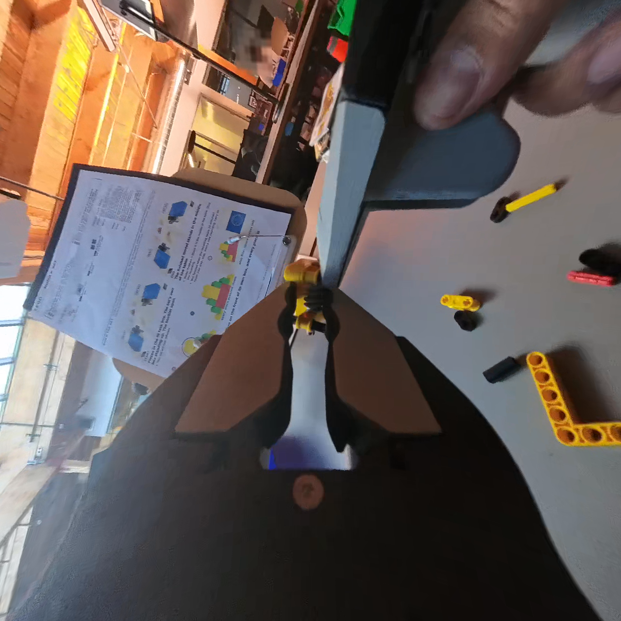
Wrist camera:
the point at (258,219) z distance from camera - 38.3 cm.
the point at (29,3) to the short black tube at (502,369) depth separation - 271.3 cm.
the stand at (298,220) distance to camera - 37.6 cm.
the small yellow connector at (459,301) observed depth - 16.7 cm.
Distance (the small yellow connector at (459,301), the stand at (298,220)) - 26.9 cm.
